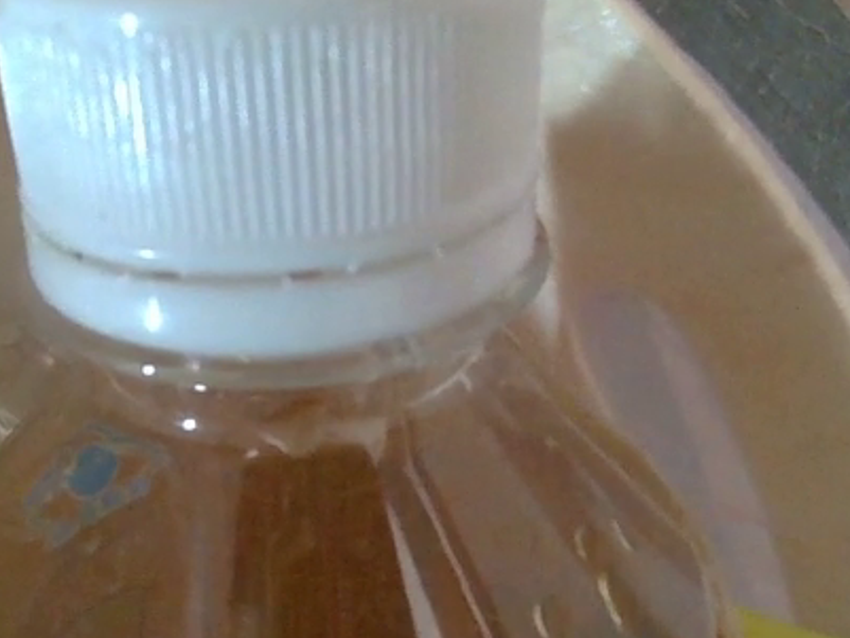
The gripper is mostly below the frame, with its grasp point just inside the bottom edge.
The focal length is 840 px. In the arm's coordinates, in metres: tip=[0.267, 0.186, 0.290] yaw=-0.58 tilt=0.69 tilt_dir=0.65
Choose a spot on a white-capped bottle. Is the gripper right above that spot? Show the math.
White-capped bottle: pixel (304, 560)
Going straight down, the gripper lands at: (320, 628)
Gap right in the image ≈ -0.010 m
Gap up in the image ≈ 0.011 m
Image right, in the arm's axes = (cos(yaw), sin(yaw)) = (cos(-0.58), sin(-0.58)) = (0.836, -0.548)
Image up, in the arm's axes = (-sin(yaw), cos(yaw)) = (0.548, 0.836)
Move = gap right × image right + gap up × image up = -0.010 × (0.836, -0.548) + 0.011 × (0.548, 0.836) = (-0.002, 0.015) m
New position = tip + move = (0.267, 0.186) + (-0.002, 0.015) = (0.265, 0.201) m
Length of the move = √((-0.002)² + 0.015²) = 0.015 m
Lined up (within 0.02 m)? 0.015 < 0.02, so yes
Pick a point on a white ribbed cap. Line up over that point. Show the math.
White ribbed cap: pixel (251, 107)
Going straight down, the gripper lands at: (320, 628)
Gap right in the image ≈ -0.016 m
Gap up in the image ≈ 0.041 m
Image right, in the arm's axes = (cos(yaw), sin(yaw)) = (cos(-0.58), sin(-0.58)) = (0.836, -0.548)
Image up, in the arm's axes = (-sin(yaw), cos(yaw)) = (0.548, 0.836)
Move = gap right × image right + gap up × image up = -0.016 × (0.836, -0.548) + 0.041 × (0.548, 0.836) = (0.009, 0.043) m
New position = tip + move = (0.267, 0.186) + (0.009, 0.043) = (0.276, 0.229) m
Length of the move = √(0.009² + 0.043²) = 0.044 m
Lined up before the move (within 0.02 m)? 0.044 ≥ 0.02, so no
